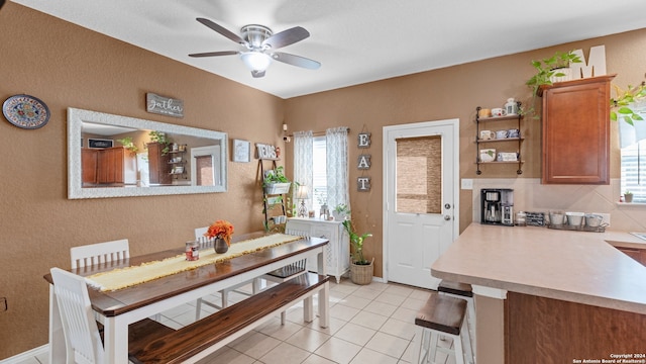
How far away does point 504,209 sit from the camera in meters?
2.94

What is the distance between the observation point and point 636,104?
257 centimetres

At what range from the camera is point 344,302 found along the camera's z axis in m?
3.28

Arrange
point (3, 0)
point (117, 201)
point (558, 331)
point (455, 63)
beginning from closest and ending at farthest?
1. point (3, 0)
2. point (558, 331)
3. point (117, 201)
4. point (455, 63)

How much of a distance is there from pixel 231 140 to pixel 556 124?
11.9 feet

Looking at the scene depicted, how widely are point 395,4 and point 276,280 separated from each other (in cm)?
252

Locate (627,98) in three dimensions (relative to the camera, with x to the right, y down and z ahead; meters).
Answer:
(2.73, -0.75, 2.54)

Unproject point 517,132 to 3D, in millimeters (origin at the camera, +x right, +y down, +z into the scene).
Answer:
(2037, -513, 2969)

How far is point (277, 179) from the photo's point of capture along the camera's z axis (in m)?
4.30

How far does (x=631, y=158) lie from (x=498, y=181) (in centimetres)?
106

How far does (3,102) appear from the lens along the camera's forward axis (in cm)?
214

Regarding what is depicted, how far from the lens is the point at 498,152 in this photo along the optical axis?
10.3 ft

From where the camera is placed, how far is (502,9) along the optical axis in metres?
2.30

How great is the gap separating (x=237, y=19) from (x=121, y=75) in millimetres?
1335

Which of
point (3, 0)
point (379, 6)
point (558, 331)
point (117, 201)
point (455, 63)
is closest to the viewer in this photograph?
point (3, 0)

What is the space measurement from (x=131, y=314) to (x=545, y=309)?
6.79 feet

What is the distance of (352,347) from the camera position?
2422 mm

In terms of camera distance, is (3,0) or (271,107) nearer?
(3,0)

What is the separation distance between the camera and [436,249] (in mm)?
3492

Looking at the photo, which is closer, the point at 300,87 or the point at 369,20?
the point at 369,20

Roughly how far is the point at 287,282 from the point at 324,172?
2093 mm

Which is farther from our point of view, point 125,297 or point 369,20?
point 369,20

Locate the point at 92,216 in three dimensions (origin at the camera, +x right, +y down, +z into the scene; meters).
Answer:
(-2.10, 0.32, 2.58)
